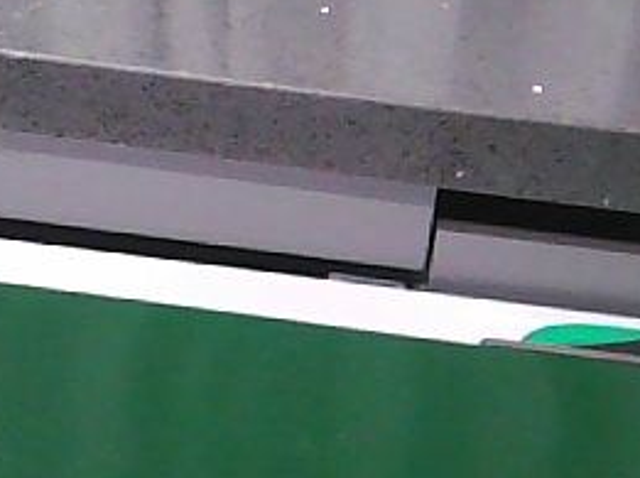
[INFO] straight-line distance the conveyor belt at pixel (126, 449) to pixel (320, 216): 26 cm
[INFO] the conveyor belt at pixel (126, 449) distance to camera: 32 cm
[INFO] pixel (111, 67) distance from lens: 54 cm
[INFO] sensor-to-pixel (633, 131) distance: 53 cm
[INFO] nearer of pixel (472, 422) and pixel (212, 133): Pixel (472, 422)
